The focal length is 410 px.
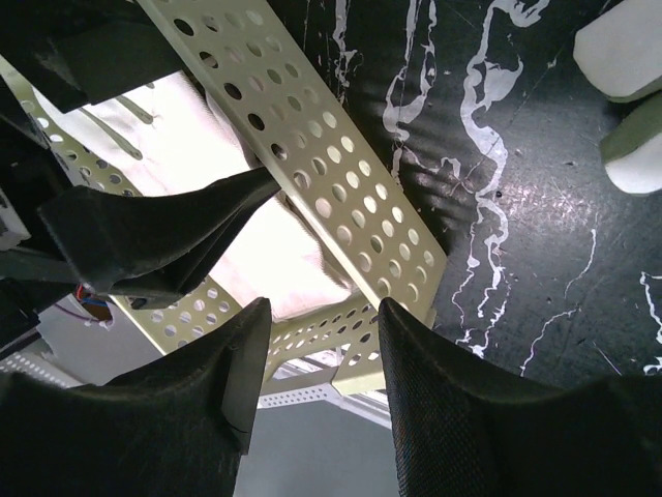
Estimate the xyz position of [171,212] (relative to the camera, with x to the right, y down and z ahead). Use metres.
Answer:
(-0.048, -0.012, 0.120)

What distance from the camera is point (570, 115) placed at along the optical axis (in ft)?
0.57

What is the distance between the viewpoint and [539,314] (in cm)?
23.2

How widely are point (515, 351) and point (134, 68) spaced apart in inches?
10.14

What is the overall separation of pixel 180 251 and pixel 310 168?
0.08 m

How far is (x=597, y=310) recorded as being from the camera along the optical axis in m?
0.21

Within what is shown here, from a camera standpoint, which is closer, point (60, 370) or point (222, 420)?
point (222, 420)

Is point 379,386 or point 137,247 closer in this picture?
point 137,247

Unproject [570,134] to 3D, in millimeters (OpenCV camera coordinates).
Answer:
(105, -52, 176)

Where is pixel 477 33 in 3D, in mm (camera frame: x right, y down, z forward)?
(63, -94, 173)

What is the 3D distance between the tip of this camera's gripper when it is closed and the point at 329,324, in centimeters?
12.9

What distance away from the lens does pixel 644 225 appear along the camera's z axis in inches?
7.14

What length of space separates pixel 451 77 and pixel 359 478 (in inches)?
16.47

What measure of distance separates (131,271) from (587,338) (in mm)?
235

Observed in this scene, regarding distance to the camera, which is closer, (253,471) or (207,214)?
(207,214)

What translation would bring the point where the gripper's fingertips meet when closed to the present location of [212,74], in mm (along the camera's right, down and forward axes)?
(-43, -87, 4)

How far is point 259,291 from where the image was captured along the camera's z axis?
305 millimetres

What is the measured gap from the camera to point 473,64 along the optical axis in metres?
0.18

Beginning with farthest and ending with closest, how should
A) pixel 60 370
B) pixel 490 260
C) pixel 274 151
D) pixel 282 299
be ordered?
pixel 60 370
pixel 282 299
pixel 490 260
pixel 274 151

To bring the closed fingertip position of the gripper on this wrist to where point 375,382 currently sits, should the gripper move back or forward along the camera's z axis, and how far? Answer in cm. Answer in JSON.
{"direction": "forward", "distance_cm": 4.9}

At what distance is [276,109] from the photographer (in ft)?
0.58

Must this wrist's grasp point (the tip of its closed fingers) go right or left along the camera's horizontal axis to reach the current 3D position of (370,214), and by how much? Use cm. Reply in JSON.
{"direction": "right", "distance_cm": 2.1}

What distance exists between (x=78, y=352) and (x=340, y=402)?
54.9 cm

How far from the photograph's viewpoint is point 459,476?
65 millimetres

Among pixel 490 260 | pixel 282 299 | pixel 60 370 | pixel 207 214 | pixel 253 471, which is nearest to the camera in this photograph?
pixel 207 214

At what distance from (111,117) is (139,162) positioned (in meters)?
0.03

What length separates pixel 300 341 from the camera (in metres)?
0.29
